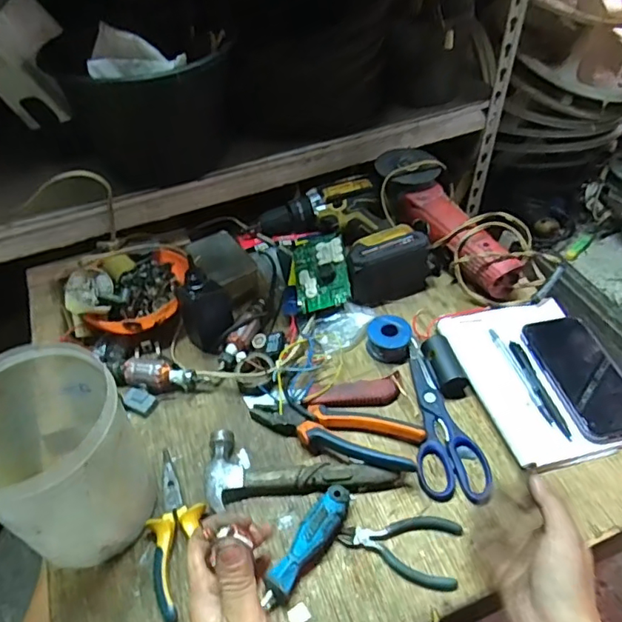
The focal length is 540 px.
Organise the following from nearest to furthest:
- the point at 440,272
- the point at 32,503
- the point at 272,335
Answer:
the point at 32,503 → the point at 272,335 → the point at 440,272

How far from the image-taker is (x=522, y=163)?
1.03 meters

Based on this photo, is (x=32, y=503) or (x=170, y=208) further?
(x=170, y=208)

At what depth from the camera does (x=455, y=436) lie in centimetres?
57.7

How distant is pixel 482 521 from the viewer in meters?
0.51

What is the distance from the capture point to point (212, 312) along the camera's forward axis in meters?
0.66

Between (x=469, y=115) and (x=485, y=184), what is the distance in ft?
0.54

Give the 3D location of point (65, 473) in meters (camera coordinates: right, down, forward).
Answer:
(-0.185, 0.123, 0.405)

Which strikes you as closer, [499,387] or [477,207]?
[499,387]

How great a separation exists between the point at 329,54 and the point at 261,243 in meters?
0.31

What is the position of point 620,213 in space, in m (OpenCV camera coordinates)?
(0.566, -0.178, 0.981)

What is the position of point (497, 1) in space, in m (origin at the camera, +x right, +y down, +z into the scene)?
(0.340, -0.564, 0.976)

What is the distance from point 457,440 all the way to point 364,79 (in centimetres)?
57.7

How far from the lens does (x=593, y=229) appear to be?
1.06m

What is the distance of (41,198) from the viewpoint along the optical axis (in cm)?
71.2

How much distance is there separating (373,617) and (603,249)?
84.0cm

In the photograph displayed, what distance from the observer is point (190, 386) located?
2.071 feet

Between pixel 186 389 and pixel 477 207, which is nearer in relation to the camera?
pixel 186 389

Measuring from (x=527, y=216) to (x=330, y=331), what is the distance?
0.55 m

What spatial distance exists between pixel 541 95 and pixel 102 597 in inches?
38.75

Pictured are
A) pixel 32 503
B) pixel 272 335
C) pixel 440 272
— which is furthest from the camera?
pixel 440 272

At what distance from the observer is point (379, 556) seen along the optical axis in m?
0.51

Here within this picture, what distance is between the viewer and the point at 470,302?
0.72m
